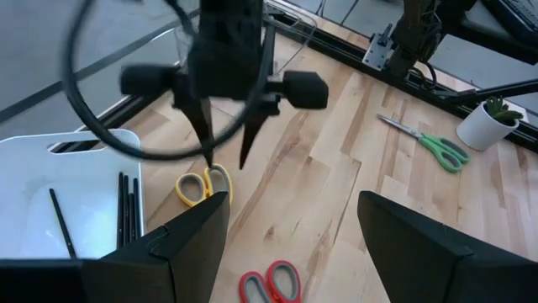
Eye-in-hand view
(1) What left-right shift would put the TCP in line with the white tray located at (x=76, y=165)? Use a full sentence.
Solution: The TCP must translate sideways to align with the white tray located at (x=76, y=165), by 25.1 centimeters left.
(2) What forward advance puts the fingertips level with the white tray located at (x=76, y=165)? Use a full sentence.
Solution: Along the tool axis, the white tray located at (x=76, y=165) sits beyond the tool tip by 21.0 centimeters.
